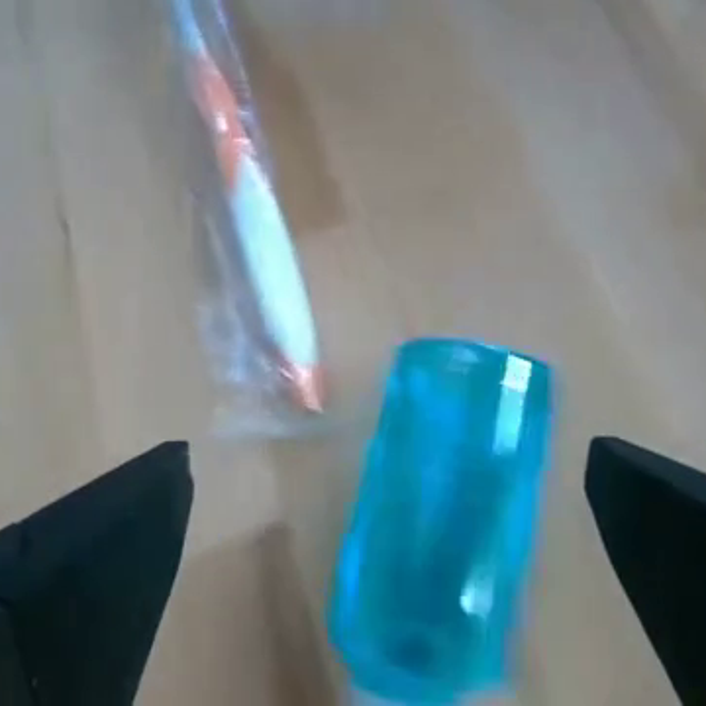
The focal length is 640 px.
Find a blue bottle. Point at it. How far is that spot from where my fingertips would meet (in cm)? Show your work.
Where the fingertips would meet: at (400, 459), depth ≈ 10.9 cm
Blue bottle: at (442, 526), depth ≈ 12.4 cm
Forward = object depth - fingertip depth = 12.4 - 10.9 = 1.5 cm
Right of the fingertips ≈ 1.0 cm
Down from the fingertips ≈ 1.6 cm
Total distance = √(forward² + right² + down²) = √(1.5² + 1.0² + 1.6²) = 2.4 cm
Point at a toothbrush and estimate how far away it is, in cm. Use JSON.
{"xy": [269, 255], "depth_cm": 16.7}
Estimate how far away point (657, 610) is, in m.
0.087
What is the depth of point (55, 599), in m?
0.064
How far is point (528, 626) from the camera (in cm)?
13.0
